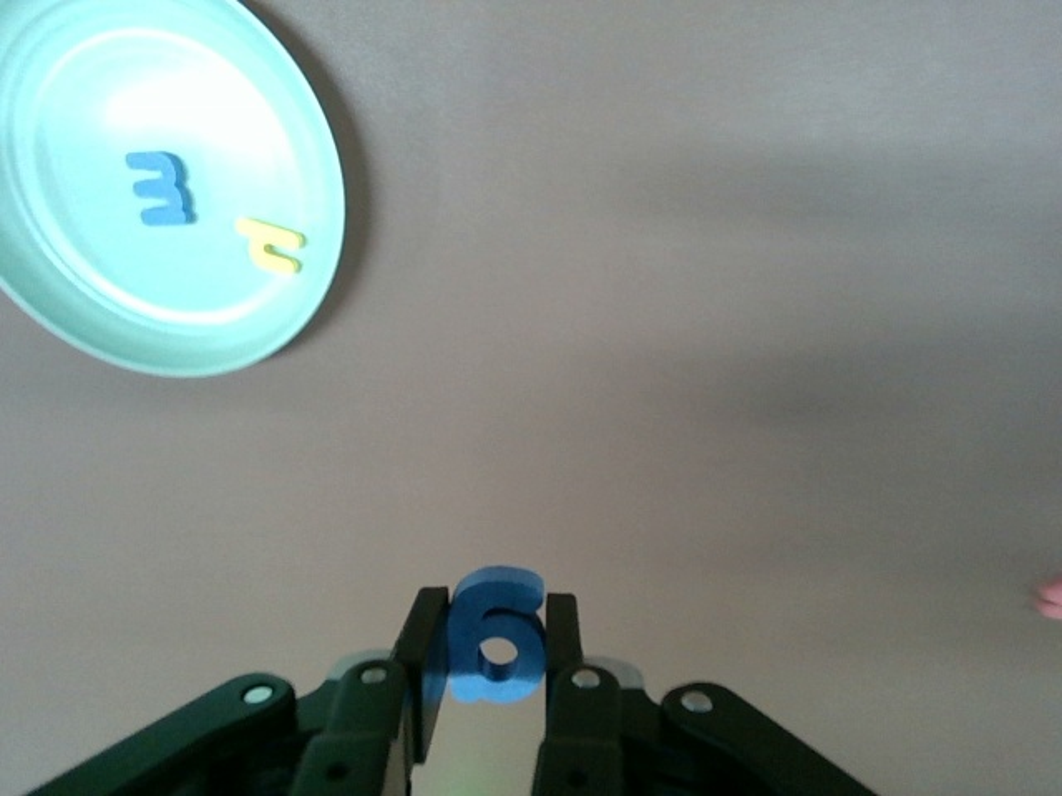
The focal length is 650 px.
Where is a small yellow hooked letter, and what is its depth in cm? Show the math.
Location: (271, 244)
Endpoints: (262, 267), (274, 226)
Size in the image = √((274 − 262)² + (267 − 226)²) = 43 px
True size ≈ 2.3 cm
Distance = focal length × true size / size in the image = 650 × 2.3 / 43 = 34.8 cm
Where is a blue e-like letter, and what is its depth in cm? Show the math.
Location: (160, 188)
Endpoints: (135, 193), (184, 183)
Size in the image = √((184 − 135)² + (193 − 183)²) = 50 px
True size ≈ 2.6 cm
Distance = focal length × true size / size in the image = 650 × 2.6 / 50 = 33.8 cm
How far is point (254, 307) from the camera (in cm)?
35.6
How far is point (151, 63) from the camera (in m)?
0.311
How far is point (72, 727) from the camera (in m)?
0.505
